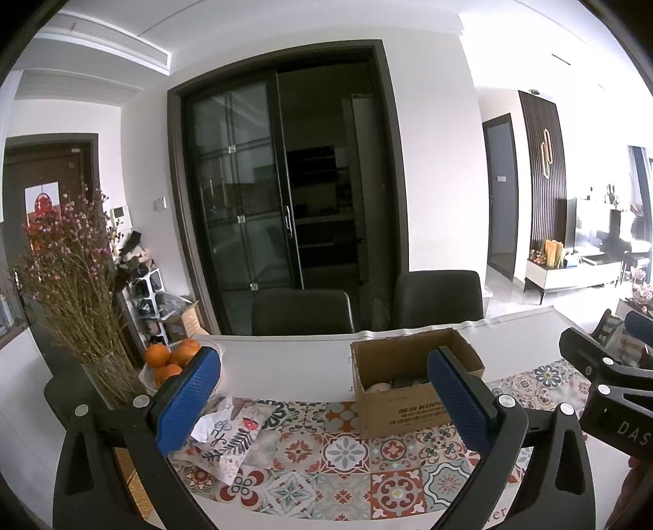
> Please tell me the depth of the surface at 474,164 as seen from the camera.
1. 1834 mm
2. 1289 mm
2
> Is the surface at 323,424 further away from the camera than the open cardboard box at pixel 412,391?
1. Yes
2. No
1
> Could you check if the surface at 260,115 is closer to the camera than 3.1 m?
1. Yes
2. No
1
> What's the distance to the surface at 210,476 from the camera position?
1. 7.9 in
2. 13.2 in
2
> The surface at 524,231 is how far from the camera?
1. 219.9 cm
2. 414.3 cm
1
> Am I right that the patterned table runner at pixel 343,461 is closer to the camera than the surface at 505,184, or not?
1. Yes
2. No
1
